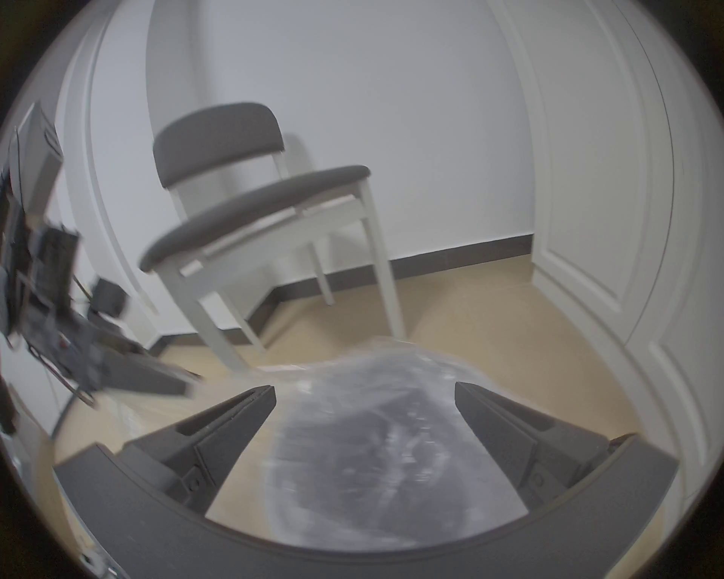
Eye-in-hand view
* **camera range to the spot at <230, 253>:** 23 centimeters
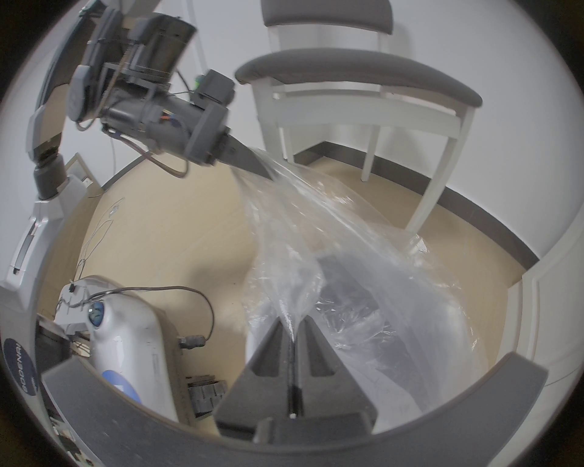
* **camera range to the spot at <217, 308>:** 39 centimeters
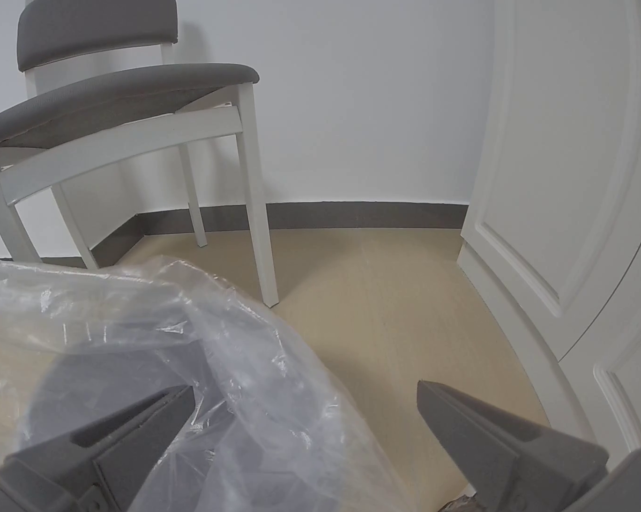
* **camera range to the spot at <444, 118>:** 63 centimeters
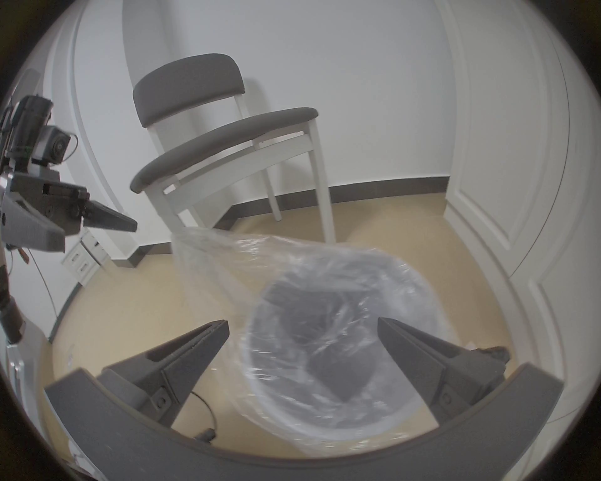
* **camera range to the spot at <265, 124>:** 24 centimeters
